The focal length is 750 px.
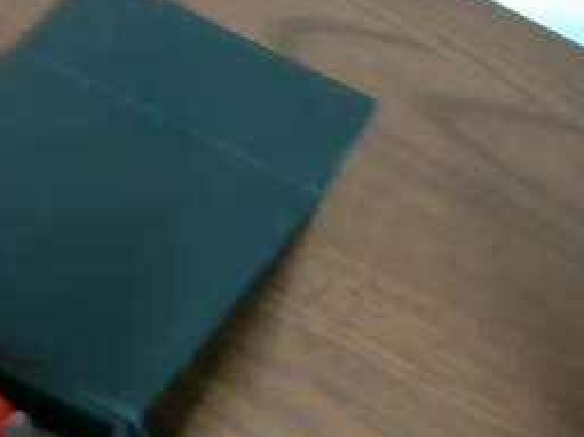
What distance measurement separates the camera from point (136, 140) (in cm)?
43.6

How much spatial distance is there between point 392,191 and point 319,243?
0.185ft

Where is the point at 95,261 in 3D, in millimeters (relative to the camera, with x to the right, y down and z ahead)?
(-86, 21, 359)

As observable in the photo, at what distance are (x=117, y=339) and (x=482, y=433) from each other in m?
0.190

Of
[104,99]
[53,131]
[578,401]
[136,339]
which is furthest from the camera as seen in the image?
[104,99]

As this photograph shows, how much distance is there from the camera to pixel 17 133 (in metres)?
0.417

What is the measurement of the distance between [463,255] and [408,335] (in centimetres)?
6.1

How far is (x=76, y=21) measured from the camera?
49.4cm

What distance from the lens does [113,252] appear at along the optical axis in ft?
1.200

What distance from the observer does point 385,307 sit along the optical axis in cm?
41.3

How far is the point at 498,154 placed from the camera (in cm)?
45.9

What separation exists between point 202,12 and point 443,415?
29.4cm

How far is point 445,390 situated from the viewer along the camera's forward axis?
391 millimetres

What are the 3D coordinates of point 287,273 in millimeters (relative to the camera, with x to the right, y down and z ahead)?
(-1, 31, 422)

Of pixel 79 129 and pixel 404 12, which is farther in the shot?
pixel 404 12

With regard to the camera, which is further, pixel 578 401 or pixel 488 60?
pixel 488 60

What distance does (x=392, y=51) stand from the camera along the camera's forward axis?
49.4 centimetres

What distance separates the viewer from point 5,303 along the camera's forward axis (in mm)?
331

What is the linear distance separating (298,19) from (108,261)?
0.224 meters

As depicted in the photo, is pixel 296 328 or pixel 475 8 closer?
pixel 296 328

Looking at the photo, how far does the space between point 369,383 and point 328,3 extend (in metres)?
0.258

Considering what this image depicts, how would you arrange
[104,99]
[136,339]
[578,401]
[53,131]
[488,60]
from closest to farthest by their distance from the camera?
[136,339] < [578,401] < [53,131] < [104,99] < [488,60]

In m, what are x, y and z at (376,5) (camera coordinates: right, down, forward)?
(0.059, -0.142, 0.511)
